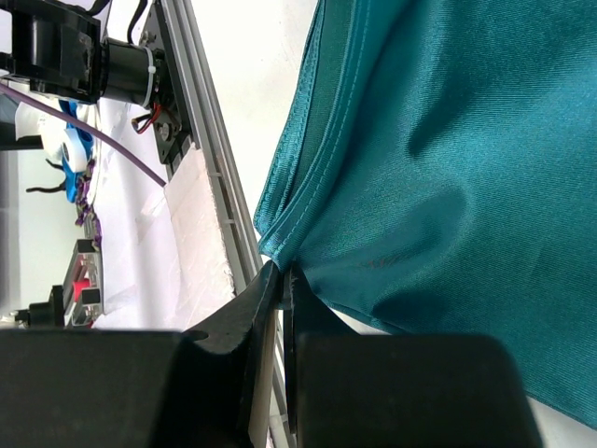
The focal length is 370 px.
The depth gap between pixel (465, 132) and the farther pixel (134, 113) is 40.6 centimetres.
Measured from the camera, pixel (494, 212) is 12.9 centimetres away.
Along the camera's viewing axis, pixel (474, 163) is 13.3 centimetres out.
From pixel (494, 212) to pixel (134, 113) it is 54.5 centimetres.
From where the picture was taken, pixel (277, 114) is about 25.2 centimetres away.
